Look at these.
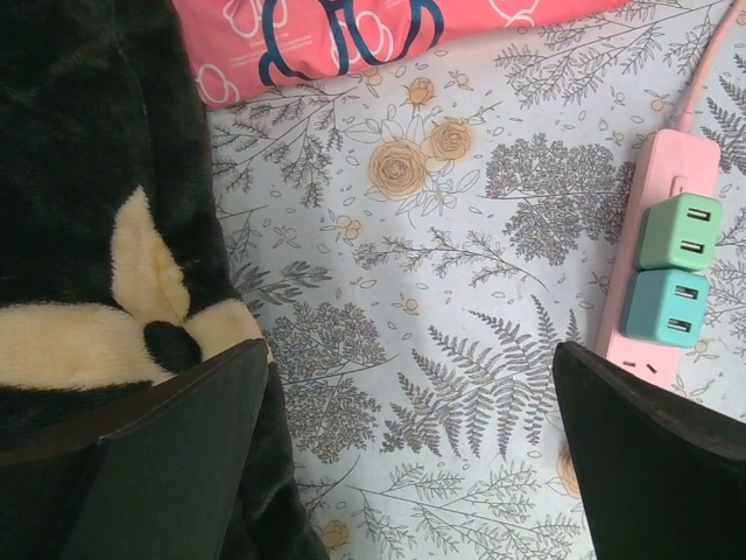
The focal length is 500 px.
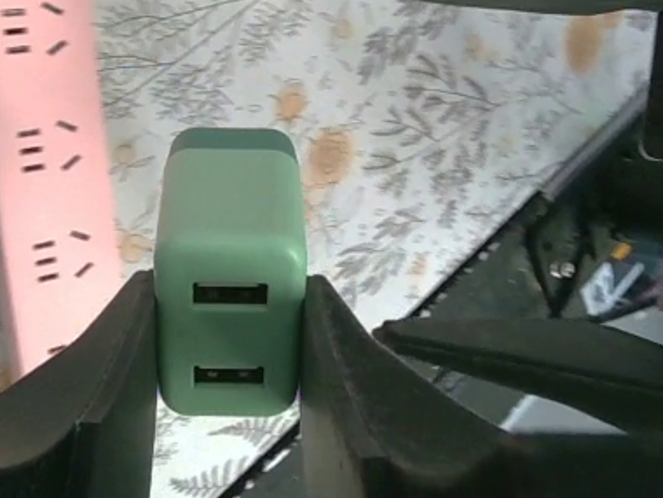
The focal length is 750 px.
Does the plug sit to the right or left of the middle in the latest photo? left
